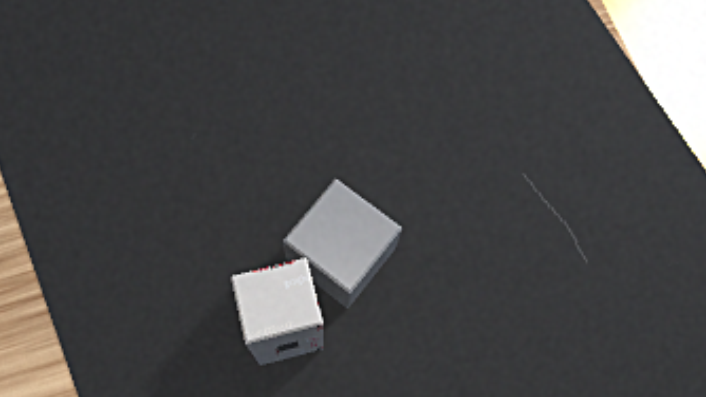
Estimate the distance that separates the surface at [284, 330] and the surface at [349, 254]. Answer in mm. 48 mm.
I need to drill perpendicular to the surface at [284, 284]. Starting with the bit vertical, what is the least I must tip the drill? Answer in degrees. 0 degrees.
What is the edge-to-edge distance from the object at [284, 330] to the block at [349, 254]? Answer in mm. 5 mm.
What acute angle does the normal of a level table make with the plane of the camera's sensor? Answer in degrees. 71 degrees.
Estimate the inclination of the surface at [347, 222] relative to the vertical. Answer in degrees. 90 degrees.
